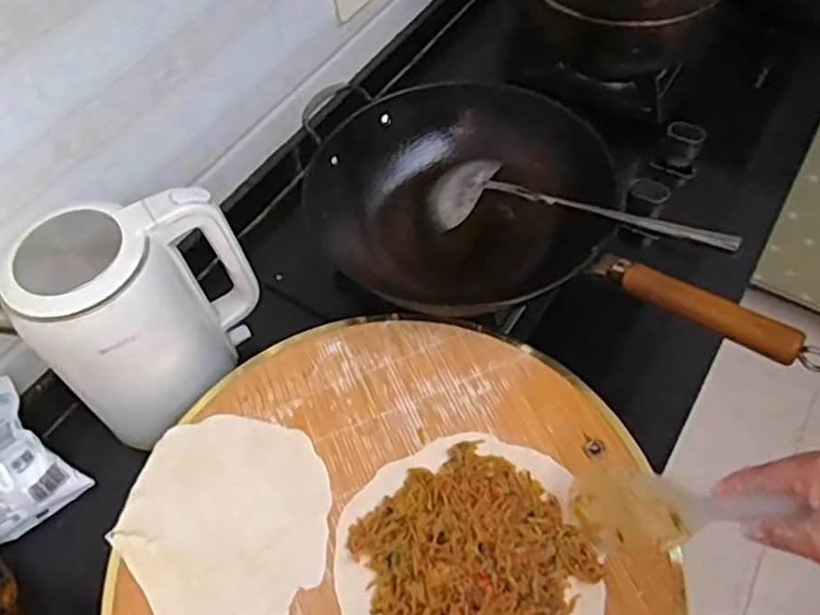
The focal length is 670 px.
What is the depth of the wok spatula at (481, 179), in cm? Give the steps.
Edges: (427, 216), (740, 238)
Real size ≈ 32.1 cm
Apparent size = sqrt((740 - 427)^2 + (238 - 216)^2) = 314 px
Distance from the camera = focal length * real size / apparent size = 670 * 32.1 / 314 = 68.5 cm
